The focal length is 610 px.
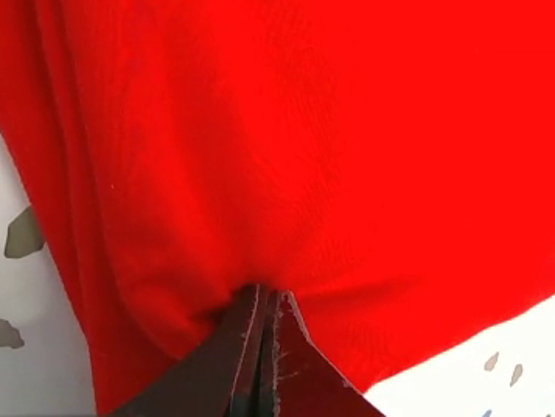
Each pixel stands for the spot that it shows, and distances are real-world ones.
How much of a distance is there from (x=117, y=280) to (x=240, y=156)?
0.120 ft

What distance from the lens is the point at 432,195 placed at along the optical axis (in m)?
0.177

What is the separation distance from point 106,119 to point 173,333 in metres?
0.046

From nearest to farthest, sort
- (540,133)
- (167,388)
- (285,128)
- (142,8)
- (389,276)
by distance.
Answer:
(167,388) < (142,8) < (285,128) < (389,276) < (540,133)

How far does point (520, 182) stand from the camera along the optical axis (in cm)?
20.0

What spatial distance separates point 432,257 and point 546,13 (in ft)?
0.283

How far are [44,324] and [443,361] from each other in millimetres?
150

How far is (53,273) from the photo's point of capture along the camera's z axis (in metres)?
0.129

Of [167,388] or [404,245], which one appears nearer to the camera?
[167,388]

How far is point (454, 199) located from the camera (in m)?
0.183

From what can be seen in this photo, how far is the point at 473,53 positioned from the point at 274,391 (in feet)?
0.420

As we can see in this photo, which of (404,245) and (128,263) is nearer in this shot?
(128,263)

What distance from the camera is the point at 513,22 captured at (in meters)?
0.181

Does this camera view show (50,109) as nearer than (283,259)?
Yes

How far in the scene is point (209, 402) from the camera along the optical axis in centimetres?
8.2

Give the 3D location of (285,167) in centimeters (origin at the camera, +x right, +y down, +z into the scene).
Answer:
(0.2, -1.0, 14.0)

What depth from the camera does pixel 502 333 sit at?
0.245 m

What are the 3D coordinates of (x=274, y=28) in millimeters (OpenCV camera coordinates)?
(-1, -40, 136)

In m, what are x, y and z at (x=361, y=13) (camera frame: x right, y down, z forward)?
(0.021, -0.048, 0.149)

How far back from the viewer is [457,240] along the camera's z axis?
188mm

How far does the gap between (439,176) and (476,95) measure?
27mm

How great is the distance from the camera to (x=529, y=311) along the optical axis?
10.00 inches

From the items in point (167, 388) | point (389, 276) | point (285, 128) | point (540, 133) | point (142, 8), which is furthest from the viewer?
point (540, 133)
